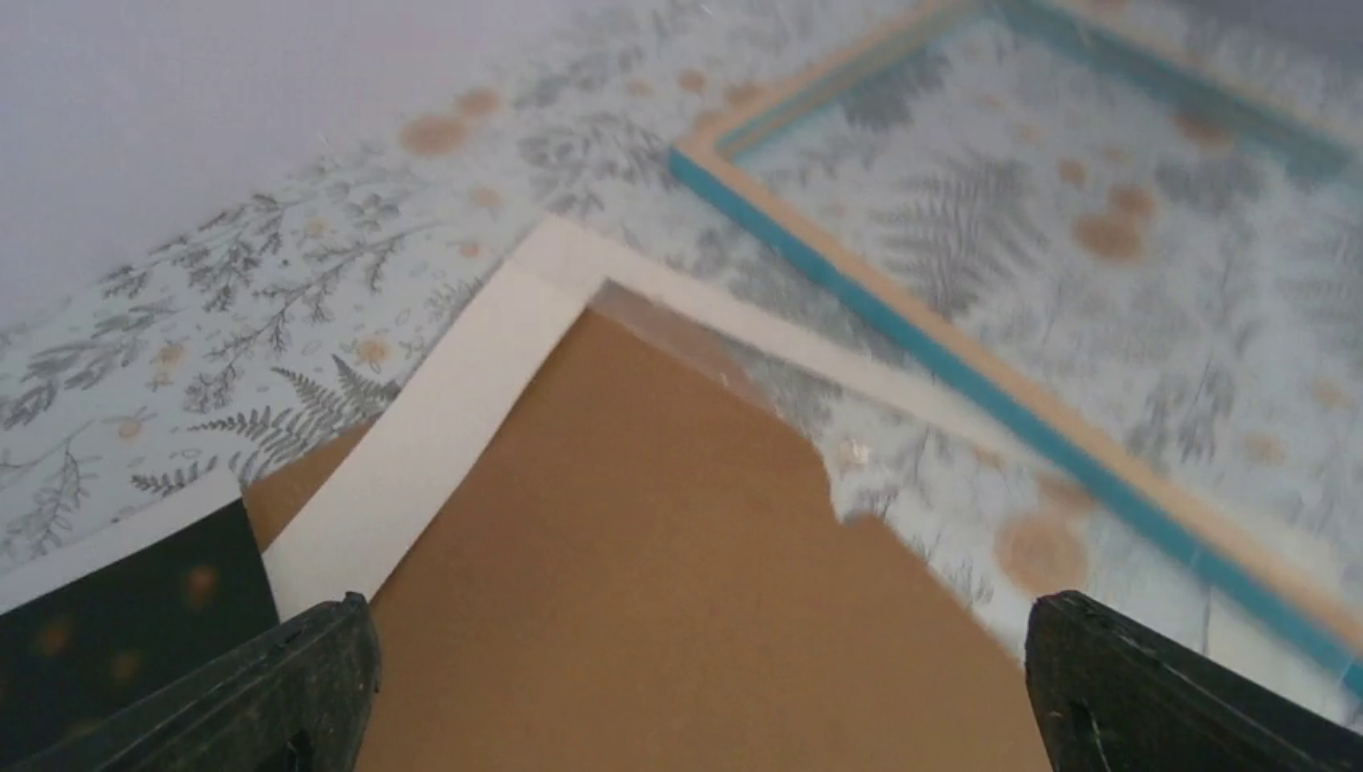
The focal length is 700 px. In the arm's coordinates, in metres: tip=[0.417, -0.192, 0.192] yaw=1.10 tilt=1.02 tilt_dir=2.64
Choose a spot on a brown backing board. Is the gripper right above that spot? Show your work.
Brown backing board: pixel (675, 563)
Where the gripper would land: (676, 763)
Error right in the picture ≈ 0.000 m
Error up in the picture ≈ 0.072 m
Picture right, in the arm's axes = (cos(yaw), sin(yaw)) = (cos(1.10), sin(1.10)) = (0.454, 0.891)
Picture up, in the arm's axes = (-sin(yaw), cos(yaw)) = (-0.891, 0.454)
Move = error right · picture right + error up · picture up = 0.000 · (0.454, 0.891) + 0.072 · (-0.891, 0.454) = (-0.064, 0.033) m
Goal = tip + move = (0.417, -0.192) + (-0.064, 0.033) = (0.353, -0.159) m
Distance to move = √((-0.064)² + 0.033²) = 0.072 m
Lined up (within 0.02 m)? 0.072 ≥ 0.02, so no
